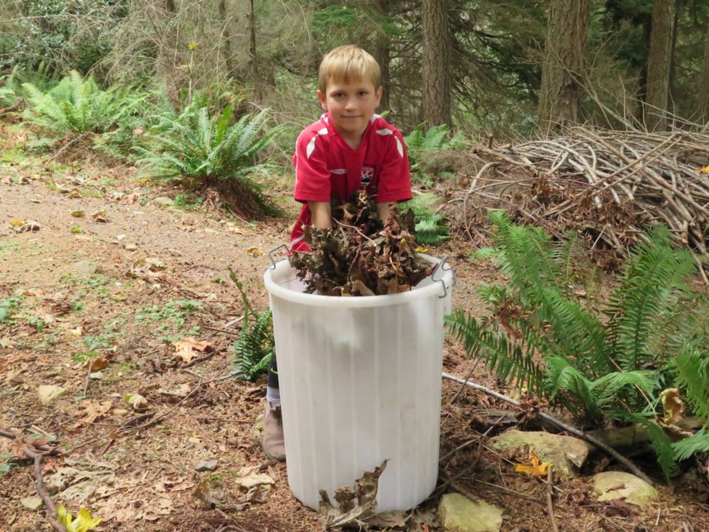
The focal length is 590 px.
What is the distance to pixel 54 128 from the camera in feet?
23.7

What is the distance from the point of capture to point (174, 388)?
2863 mm

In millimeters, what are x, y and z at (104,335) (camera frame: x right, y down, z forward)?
(-1338, 372, 3190)

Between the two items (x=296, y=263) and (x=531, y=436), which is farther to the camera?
(x=531, y=436)

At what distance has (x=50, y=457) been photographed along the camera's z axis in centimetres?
234

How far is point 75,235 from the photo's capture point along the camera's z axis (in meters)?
4.44

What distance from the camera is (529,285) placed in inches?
110

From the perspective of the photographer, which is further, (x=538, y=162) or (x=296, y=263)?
(x=538, y=162)

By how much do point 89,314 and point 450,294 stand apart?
2268mm

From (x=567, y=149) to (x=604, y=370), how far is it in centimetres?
340

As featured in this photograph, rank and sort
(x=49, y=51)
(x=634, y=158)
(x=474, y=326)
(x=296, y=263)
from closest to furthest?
1. (x=296, y=263)
2. (x=474, y=326)
3. (x=634, y=158)
4. (x=49, y=51)

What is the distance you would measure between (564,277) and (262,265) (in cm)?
236

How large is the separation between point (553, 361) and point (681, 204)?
3.15 meters

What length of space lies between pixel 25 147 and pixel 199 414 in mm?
5758

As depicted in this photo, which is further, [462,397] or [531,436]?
[462,397]

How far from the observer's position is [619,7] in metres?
10.8

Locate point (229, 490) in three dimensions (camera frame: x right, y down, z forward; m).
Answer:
(-0.47, 0.84, 2.21)

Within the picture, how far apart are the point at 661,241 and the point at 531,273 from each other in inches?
33.4

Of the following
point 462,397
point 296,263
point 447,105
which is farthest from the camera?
point 447,105

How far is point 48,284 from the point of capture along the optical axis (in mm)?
3588

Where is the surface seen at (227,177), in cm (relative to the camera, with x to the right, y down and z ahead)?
(-129, -90, 606)

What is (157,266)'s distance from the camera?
163 inches

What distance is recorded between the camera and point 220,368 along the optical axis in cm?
306
